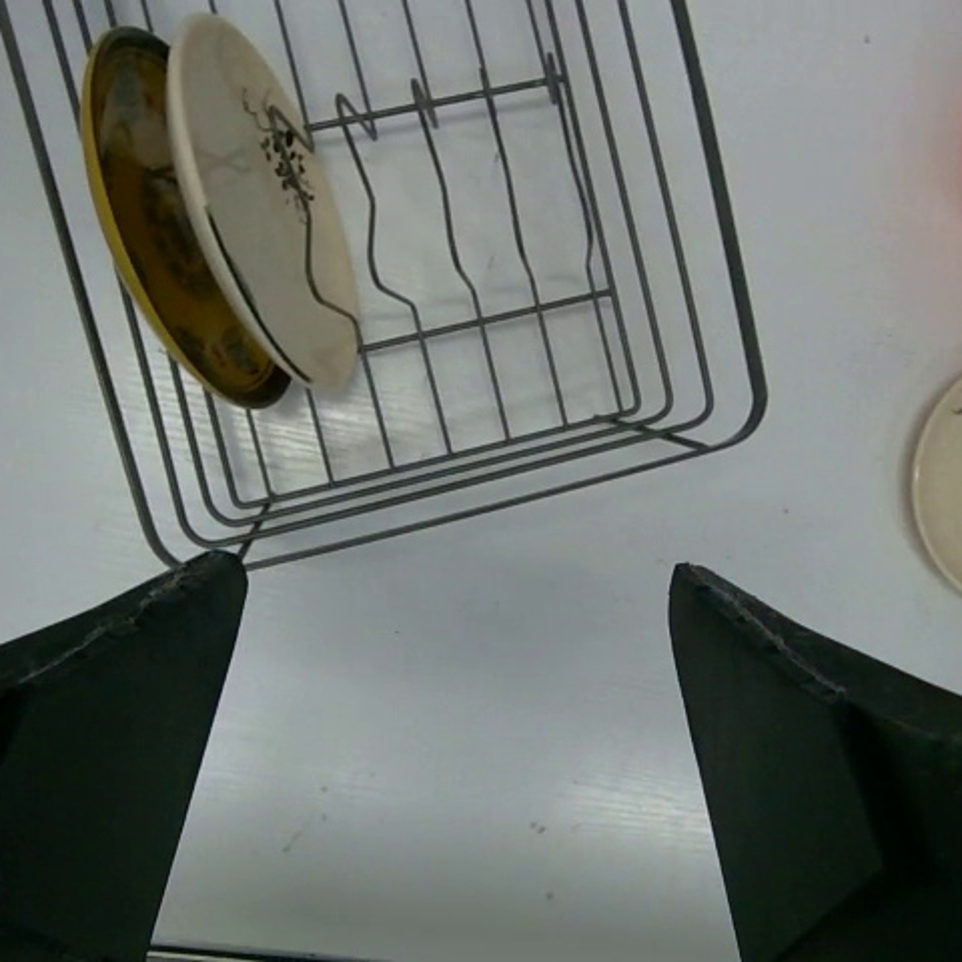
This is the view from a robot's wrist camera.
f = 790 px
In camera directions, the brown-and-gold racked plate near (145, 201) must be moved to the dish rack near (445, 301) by 0.104 metres to the right, 0.007 metres down and 0.126 metres forward.
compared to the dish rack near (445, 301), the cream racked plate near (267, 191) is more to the left in this shot.
